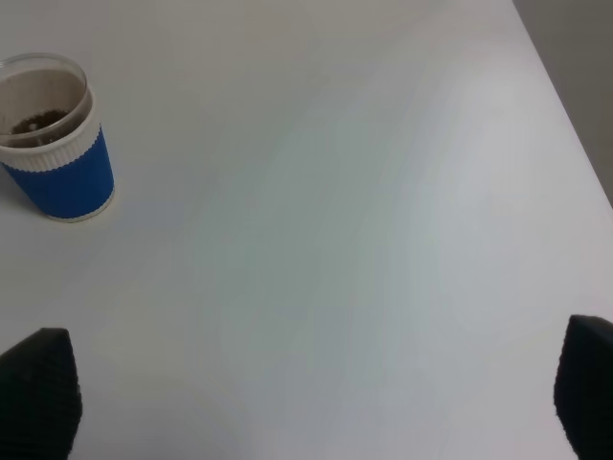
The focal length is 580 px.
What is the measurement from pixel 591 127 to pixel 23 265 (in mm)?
795

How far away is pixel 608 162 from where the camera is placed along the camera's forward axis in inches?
36.36

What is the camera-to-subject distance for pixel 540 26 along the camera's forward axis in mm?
724

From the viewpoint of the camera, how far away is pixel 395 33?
1.869ft

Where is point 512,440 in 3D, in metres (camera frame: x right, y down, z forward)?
(0.117, 0.116, 0.327)

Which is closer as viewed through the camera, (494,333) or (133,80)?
(494,333)

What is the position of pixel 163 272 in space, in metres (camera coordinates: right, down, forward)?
(-0.095, 0.026, 0.391)

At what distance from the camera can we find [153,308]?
374 millimetres

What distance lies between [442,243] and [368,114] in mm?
145

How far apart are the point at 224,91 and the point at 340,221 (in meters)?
0.17

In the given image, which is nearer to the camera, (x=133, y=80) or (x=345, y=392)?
(x=345, y=392)

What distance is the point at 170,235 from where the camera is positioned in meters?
0.41

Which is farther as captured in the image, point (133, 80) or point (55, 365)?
point (133, 80)

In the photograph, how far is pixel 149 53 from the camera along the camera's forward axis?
1.773ft

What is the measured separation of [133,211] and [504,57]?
14.53 inches

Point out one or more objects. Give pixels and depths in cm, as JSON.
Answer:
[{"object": "darker grey strip", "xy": [579, 86], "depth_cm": 80.3}]

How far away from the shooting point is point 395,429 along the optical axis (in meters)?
0.33

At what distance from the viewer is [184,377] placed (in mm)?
346
